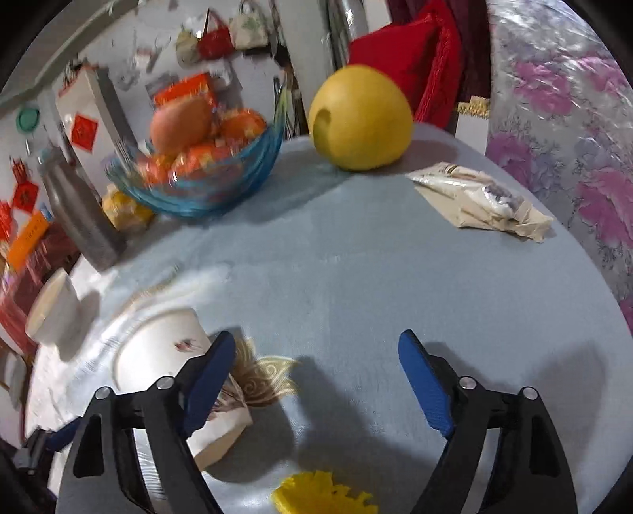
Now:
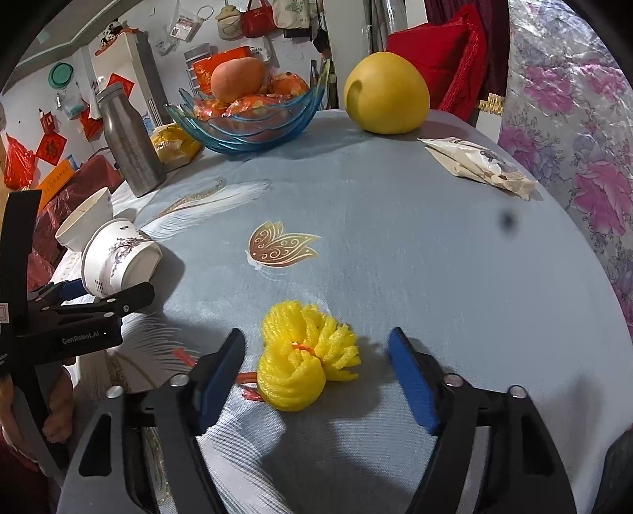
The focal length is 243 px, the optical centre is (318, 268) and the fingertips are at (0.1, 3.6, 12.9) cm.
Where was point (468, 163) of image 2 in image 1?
[471, 207]
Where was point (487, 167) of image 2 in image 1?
[494, 210]
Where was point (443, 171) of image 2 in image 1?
[442, 222]
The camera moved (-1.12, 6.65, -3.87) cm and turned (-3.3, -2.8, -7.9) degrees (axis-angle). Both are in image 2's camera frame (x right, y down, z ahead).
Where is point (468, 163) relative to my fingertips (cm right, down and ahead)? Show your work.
In image 1: (471, 207)
Lens distortion: too large to triangulate
Estimated depth ≈ 20.4 cm
Right of the camera ≈ 15.9 cm
Down from the camera ≈ -11.1 cm
Offset = (right, down, depth) - fingertips = (15.9, -11.1, 20.4) - (0.1, 3.6, 12.9) = (15.8, -14.7, 7.5) cm
Between the fingers? no
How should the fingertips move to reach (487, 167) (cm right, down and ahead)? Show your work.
In image 1: (494, 210)
Lens distortion: too large to triangulate
Estimated depth ≈ 19.5 cm
Right of the camera ≈ 17.9 cm
Down from the camera ≈ -10.6 cm
Offset = (right, down, depth) - fingertips = (17.9, -10.6, 19.5) - (0.1, 3.6, 12.9) = (17.8, -14.2, 6.6) cm
Between the fingers? no
